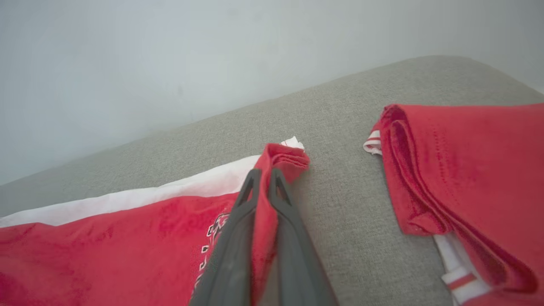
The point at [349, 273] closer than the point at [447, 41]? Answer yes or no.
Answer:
yes
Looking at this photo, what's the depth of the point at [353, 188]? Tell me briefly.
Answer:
Depth: 17.1 cm.
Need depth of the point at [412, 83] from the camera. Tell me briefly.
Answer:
I'd say 25.9 cm.
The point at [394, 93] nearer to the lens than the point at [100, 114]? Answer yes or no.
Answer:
yes
